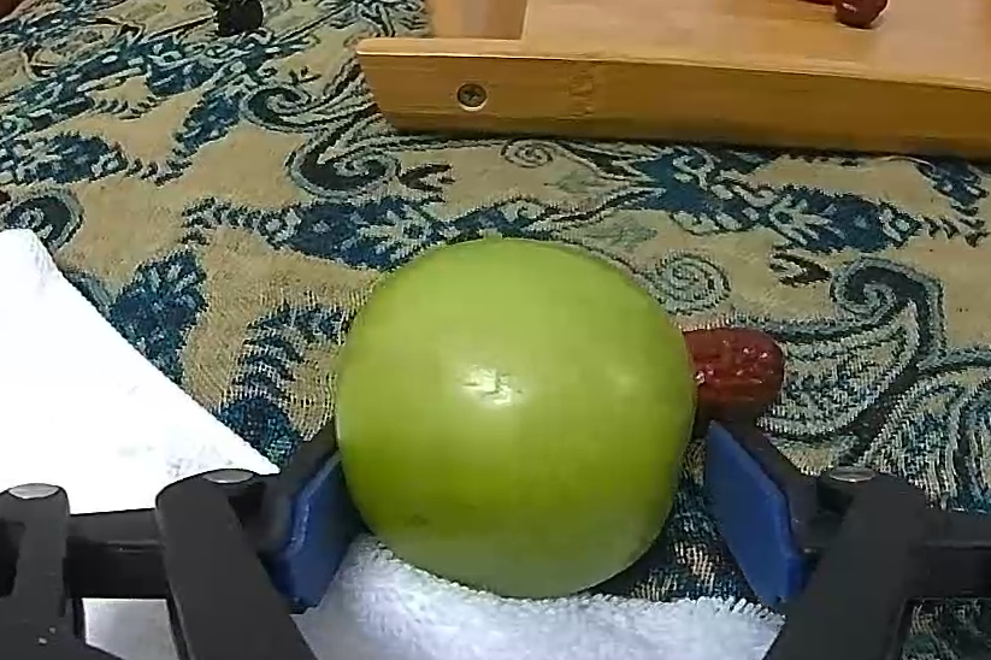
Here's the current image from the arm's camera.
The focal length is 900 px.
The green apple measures 51 mm across.
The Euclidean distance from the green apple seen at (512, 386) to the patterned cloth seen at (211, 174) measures 155 mm.
